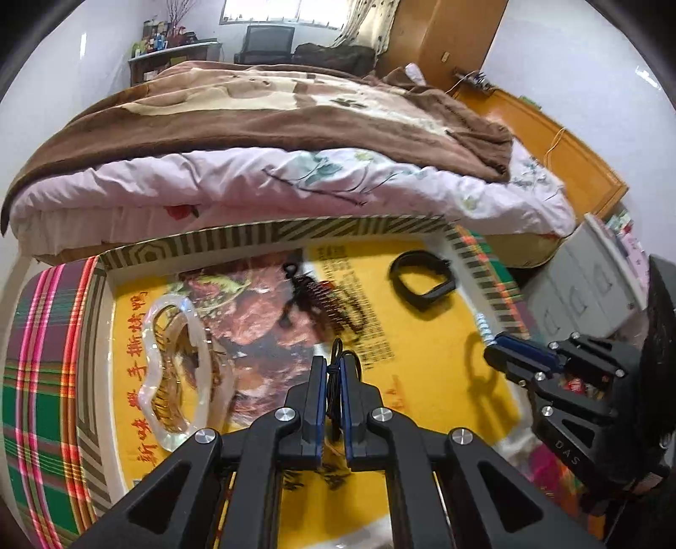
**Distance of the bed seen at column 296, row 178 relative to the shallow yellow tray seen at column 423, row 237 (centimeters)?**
26.1 centimeters

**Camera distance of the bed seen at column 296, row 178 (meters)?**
Roughly 0.410 meters.

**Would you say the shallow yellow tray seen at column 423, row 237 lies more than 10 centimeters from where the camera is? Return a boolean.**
True

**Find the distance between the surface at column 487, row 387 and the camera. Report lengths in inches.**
It's about 7.2 inches away.

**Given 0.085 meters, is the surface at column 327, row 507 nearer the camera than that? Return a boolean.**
False

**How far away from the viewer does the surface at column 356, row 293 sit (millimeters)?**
205 millimeters, roughly.

